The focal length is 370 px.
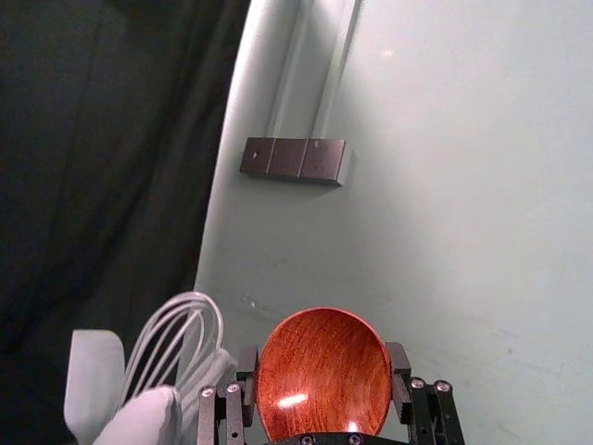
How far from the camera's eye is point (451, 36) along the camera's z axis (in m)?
0.667

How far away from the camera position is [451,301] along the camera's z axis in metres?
0.597

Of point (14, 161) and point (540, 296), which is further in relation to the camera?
point (14, 161)

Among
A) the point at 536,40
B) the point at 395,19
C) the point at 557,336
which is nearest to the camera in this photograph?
the point at 557,336

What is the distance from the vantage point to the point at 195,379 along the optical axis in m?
0.208

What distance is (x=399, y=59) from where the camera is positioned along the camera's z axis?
0.714m

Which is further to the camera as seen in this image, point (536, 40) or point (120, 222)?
point (120, 222)

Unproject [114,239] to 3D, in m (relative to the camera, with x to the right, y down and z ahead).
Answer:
(-0.379, 0.034, 0.759)

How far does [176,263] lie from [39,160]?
33.6 centimetres

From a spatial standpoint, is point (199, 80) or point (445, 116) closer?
point (445, 116)

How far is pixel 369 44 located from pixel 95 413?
774 mm

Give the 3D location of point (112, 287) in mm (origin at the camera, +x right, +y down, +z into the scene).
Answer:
(-387, 137, 767)

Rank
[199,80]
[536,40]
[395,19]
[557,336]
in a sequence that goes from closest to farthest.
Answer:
[557,336]
[536,40]
[395,19]
[199,80]

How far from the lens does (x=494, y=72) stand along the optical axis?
0.619 metres

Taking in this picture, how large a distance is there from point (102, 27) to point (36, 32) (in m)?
0.114

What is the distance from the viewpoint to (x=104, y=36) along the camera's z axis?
2.302ft

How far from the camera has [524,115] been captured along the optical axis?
0.584 metres

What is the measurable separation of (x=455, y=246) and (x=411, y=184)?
0.437 ft

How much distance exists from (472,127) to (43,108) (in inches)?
29.74

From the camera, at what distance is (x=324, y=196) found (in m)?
0.754

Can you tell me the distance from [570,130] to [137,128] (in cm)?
77.9

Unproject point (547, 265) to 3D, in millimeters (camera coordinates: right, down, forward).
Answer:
(373, 63, 537)

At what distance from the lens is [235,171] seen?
0.888m
